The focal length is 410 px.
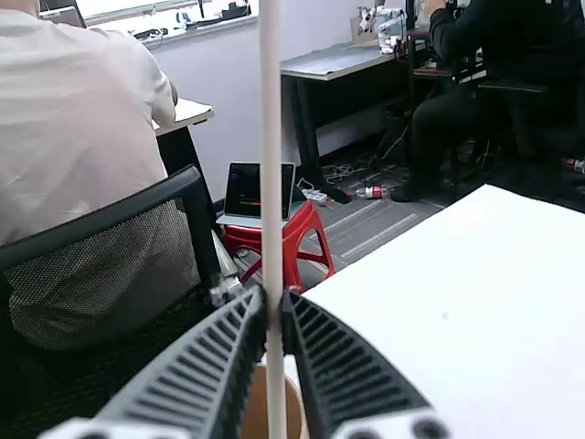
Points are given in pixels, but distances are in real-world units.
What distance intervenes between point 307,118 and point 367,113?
1.469 feet

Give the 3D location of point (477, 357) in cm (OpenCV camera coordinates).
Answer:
(17.8, 13.0, 38.6)

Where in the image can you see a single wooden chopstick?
[270,137]

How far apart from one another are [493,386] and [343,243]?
1410mm

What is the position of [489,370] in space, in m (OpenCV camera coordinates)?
(0.183, 0.138, 0.374)

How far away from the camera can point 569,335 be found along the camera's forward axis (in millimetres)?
394

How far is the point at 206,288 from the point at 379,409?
0.65m

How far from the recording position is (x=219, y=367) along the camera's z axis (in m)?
0.09

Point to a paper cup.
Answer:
(258, 416)

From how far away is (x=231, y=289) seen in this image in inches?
27.48

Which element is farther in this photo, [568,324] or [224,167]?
[224,167]

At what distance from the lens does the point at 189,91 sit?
189.8cm

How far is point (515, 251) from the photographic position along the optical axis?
1.733ft

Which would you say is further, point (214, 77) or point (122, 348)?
point (214, 77)

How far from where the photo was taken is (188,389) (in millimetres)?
86

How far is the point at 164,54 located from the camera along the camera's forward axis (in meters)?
1.82

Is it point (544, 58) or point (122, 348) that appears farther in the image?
point (544, 58)

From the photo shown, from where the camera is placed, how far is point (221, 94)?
1973 millimetres

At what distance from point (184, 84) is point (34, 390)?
1530 mm
